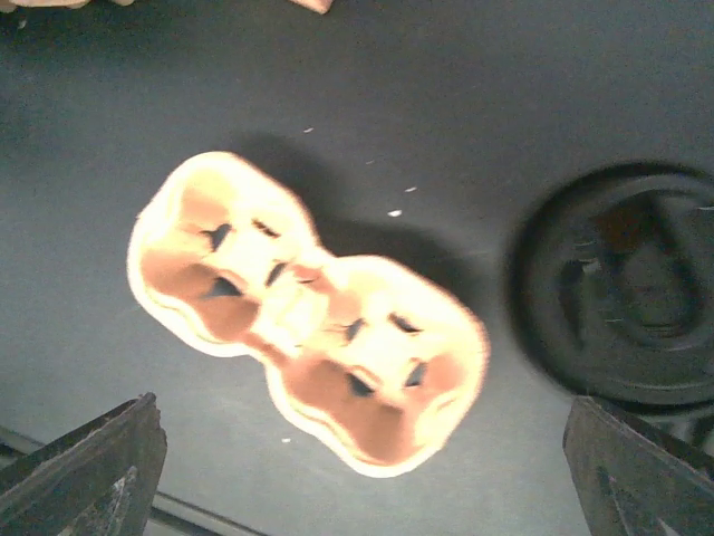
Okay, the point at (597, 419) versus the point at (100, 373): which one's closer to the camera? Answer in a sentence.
Between the point at (597, 419) and the point at (100, 373), the one more in the foreground is the point at (597, 419).
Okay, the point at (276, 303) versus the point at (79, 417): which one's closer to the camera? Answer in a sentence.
Between the point at (276, 303) and the point at (79, 417), the one more in the foreground is the point at (276, 303).
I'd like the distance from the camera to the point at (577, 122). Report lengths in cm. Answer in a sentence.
The distance from the camera to the point at (577, 122) is 24.9 centimeters.
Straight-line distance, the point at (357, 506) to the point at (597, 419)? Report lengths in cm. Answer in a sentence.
Measured point to point, the point at (357, 506) and the point at (597, 419) are 23.1 centimeters apart.
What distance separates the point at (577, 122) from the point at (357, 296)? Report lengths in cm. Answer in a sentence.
The real-world distance between the point at (577, 122) and the point at (357, 296) is approximately 16.2 centimeters.
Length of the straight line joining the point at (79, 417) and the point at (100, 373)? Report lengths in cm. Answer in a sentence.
The real-world distance between the point at (79, 417) and the point at (100, 373) is approximately 3.8 centimeters.
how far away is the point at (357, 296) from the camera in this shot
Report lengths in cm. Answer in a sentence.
The z-distance from the camera to the point at (357, 296) is 25.9 centimeters.
